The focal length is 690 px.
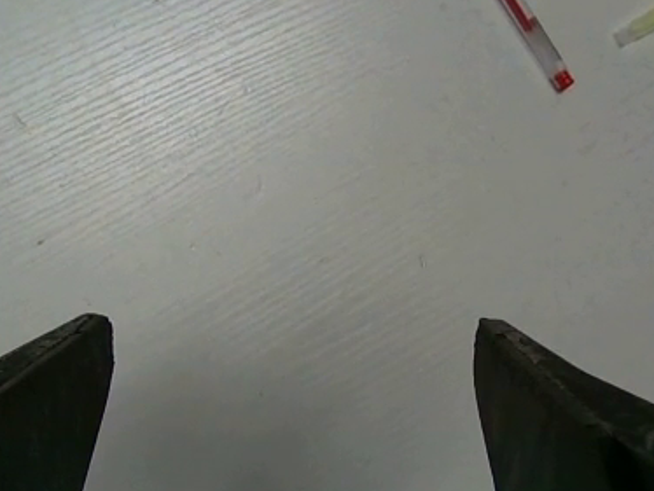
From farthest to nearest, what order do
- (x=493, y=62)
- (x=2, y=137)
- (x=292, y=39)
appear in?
(x=493, y=62), (x=292, y=39), (x=2, y=137)

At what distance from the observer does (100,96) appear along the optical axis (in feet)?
0.968

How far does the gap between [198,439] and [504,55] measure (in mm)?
232

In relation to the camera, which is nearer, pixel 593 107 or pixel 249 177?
pixel 249 177

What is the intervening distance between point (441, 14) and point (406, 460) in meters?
0.213

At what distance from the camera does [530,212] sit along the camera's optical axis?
1.116ft

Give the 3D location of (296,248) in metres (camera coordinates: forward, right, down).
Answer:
(0.315, -0.014, 0.002)

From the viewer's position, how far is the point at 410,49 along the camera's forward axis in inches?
12.80

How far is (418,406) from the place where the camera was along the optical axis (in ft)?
1.081

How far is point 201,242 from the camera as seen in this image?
0.306 meters

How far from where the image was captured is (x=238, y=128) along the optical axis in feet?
1.011

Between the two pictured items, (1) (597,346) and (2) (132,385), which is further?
(1) (597,346)

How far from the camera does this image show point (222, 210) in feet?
1.009

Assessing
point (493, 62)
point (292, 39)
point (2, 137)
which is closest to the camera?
point (2, 137)

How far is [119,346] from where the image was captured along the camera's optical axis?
29.9 cm

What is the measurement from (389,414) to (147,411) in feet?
0.367

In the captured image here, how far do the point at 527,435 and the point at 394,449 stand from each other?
226 mm

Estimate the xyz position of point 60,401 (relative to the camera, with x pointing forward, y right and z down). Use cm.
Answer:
(11.9, -4.7, 2.7)

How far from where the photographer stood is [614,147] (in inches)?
13.76

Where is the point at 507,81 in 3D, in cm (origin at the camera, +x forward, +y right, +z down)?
(33.6, 8.8, -8.0)

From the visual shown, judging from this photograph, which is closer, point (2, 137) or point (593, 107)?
point (2, 137)

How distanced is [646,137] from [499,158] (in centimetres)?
8.2
